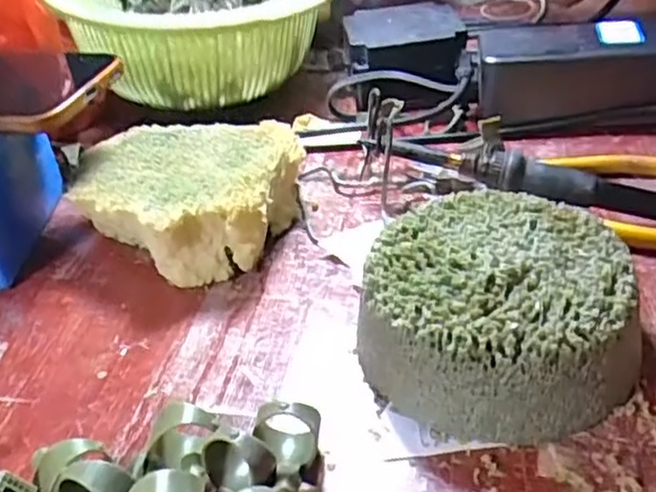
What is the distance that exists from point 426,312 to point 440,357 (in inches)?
0.68

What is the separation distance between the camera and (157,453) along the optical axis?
9.69 inches

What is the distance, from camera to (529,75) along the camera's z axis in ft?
1.340

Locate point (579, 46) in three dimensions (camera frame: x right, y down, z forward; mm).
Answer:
(148, -117, 402)

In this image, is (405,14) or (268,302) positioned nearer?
(268,302)

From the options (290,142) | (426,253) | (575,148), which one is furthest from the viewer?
(575,148)

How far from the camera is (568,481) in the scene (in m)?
0.233

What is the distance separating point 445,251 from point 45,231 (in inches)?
9.67

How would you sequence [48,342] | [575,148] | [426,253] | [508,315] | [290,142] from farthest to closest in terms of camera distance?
1. [575,148]
2. [290,142]
3. [48,342]
4. [426,253]
5. [508,315]

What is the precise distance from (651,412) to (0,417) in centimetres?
25.6

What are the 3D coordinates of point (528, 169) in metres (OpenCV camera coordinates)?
(0.101, -0.039, 0.346)

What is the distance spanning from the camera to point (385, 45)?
44.7 centimetres

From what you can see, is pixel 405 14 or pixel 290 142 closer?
pixel 290 142

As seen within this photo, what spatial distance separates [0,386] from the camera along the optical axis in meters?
0.299

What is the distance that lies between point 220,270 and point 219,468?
11.8 centimetres

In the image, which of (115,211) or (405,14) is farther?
(405,14)

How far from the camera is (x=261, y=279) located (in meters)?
0.340

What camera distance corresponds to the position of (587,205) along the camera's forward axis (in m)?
0.337

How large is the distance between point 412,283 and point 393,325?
0.062 feet

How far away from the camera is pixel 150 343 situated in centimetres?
31.1

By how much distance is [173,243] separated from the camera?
32.1 centimetres

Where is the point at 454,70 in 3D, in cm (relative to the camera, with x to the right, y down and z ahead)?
(8.1, -11.3, 43.9)

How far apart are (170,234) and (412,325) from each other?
12.9 centimetres
